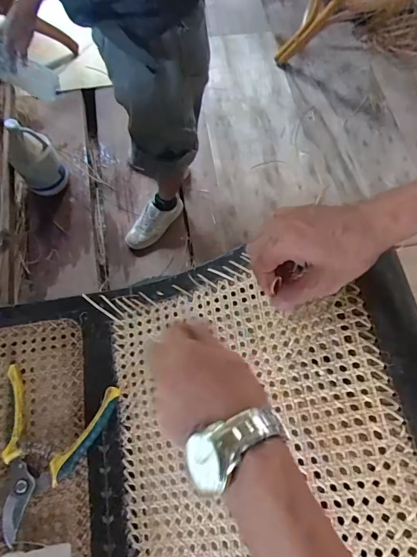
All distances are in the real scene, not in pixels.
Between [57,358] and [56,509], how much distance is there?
0.171m

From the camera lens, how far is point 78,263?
1330 mm

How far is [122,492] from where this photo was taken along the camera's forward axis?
434mm

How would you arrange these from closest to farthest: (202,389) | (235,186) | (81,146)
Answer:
(202,389) < (235,186) < (81,146)

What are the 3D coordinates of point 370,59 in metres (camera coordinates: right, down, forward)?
(0.678, -0.918, 1.615)

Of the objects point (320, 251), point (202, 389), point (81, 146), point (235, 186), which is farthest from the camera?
point (81, 146)

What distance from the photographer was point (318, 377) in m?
0.384

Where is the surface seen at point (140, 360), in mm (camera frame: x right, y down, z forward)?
(-87, 104, 486)

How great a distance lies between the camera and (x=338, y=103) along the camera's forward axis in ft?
5.215

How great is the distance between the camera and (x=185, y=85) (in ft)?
2.868

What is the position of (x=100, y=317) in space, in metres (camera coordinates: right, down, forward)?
(-0.145, 0.053, 0.513)

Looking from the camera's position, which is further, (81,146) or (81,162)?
(81,146)

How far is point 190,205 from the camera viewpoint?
4.723 ft

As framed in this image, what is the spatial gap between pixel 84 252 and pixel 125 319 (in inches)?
35.77

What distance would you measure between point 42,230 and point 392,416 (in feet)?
4.461

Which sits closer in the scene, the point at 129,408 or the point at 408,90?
the point at 129,408

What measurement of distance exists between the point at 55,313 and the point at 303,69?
63.12 inches

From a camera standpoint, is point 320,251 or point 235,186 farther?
point 235,186

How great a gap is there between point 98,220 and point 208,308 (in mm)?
1072

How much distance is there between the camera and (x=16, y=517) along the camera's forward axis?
0.404 meters

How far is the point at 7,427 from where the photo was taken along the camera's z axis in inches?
17.94

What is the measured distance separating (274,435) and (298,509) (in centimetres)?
4.5

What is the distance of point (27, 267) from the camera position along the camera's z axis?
53.22 inches
